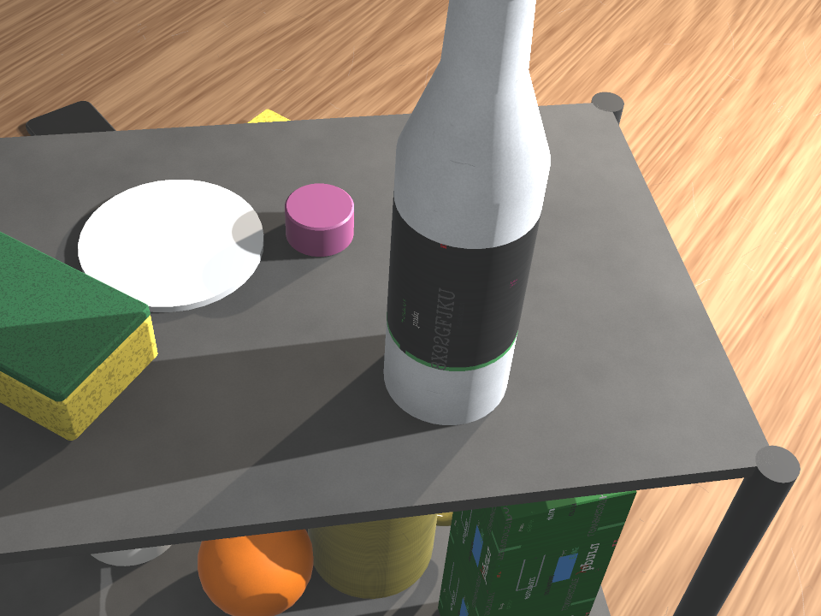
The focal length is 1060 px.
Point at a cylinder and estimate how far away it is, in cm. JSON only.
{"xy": [319, 220], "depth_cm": 55.1}
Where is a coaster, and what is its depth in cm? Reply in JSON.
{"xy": [173, 244], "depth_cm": 55.7}
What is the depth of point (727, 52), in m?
1.252
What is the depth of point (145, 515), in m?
0.453
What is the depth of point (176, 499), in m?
0.459
